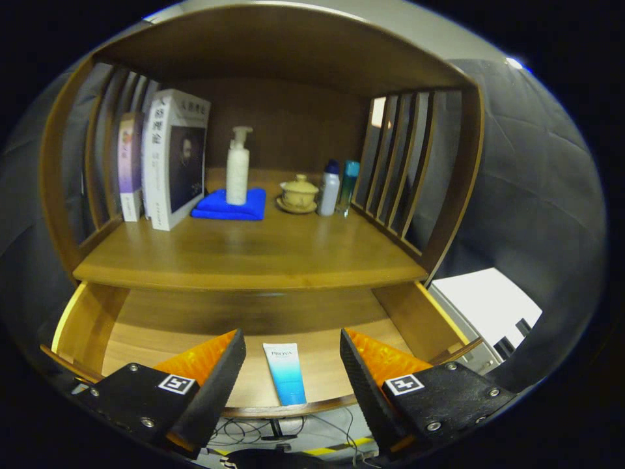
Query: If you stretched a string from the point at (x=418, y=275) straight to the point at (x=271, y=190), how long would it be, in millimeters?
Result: About 409 millimeters, straight-line.
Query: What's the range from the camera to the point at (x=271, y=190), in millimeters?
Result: The point at (x=271, y=190) sits about 530 millimeters away.
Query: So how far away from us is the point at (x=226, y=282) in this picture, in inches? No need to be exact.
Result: 9 inches, roughly.
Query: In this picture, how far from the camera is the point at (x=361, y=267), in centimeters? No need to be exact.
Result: Looks like 29 centimeters.
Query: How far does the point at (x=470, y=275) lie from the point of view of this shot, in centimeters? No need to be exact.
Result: Roughly 56 centimeters.
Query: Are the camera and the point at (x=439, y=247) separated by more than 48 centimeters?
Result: No.
